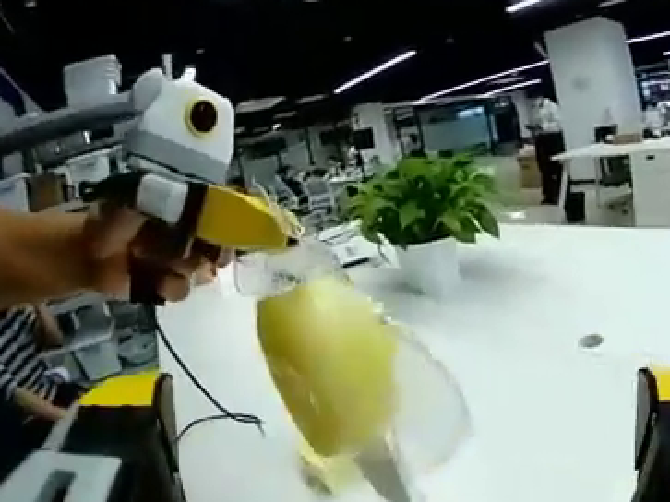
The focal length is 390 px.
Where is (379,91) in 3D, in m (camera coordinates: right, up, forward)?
(0.598, 2.316, 5.292)

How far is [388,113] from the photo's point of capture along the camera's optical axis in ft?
16.985

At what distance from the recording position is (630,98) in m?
3.742

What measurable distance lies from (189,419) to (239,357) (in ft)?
0.743

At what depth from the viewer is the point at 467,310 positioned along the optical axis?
744 millimetres

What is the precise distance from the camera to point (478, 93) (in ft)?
16.273

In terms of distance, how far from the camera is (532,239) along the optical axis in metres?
1.046

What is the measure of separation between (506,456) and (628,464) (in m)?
0.138

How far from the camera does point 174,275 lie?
26.9 cm

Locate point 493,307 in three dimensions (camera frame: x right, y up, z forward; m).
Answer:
(0.311, -0.118, 0.724)

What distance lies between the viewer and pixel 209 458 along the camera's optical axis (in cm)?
48.9

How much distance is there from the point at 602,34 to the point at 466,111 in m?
2.309

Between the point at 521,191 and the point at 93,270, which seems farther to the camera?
the point at 521,191

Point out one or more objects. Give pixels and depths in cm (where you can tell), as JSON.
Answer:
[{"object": "clear bag", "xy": [399, 419]}, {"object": "potted plant", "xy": [421, 213], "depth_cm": 78.3}]

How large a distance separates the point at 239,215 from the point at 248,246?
0.050 ft

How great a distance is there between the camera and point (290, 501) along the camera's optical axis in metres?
0.387

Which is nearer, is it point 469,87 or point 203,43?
point 203,43

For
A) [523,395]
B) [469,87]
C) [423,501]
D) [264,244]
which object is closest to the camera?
[264,244]
